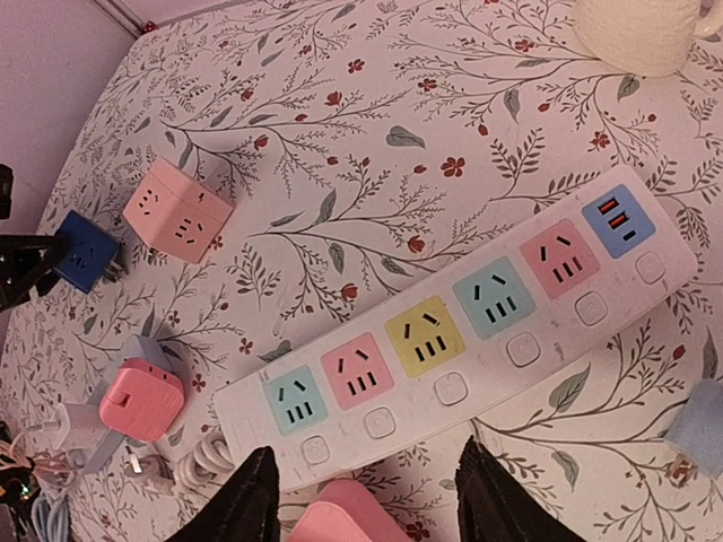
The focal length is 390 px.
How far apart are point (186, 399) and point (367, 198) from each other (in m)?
0.210

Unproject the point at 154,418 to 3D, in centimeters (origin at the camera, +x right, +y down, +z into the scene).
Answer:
(-16.4, 11.7, 25.6)

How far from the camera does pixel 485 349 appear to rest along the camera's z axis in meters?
0.185

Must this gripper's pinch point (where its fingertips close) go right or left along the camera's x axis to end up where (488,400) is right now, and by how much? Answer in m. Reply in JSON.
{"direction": "right", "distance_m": 0.061}

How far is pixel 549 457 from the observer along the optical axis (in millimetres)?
182

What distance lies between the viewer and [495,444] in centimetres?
19.5

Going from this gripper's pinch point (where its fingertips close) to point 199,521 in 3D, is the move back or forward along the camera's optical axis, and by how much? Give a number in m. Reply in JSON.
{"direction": "back", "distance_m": 0.035}

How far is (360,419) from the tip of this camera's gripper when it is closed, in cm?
10.6

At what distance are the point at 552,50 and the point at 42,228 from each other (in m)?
0.702

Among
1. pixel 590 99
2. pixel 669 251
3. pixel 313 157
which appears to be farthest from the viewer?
pixel 313 157

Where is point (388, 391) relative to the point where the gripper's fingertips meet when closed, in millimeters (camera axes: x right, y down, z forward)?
(12, 12, 102)

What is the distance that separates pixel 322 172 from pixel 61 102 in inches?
23.11

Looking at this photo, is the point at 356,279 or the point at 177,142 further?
the point at 177,142

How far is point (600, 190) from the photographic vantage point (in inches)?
7.24

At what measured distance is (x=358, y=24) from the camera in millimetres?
327

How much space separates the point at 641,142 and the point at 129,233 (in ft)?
1.531

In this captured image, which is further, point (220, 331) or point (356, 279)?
point (220, 331)

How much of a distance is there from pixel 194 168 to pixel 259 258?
137 millimetres

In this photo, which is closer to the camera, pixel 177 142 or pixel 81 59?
pixel 177 142

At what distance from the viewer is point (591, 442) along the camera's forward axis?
17.6cm

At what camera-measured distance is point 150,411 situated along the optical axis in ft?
0.829

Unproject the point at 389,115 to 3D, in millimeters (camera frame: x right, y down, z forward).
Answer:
(20, -118, 281)

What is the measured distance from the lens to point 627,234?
173 mm

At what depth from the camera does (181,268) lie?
1.026ft

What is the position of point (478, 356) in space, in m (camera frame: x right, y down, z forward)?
(0.058, 0.044, 0.185)

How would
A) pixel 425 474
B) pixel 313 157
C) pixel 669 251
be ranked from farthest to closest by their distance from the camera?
pixel 313 157 > pixel 425 474 > pixel 669 251

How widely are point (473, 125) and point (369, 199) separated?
0.092 metres
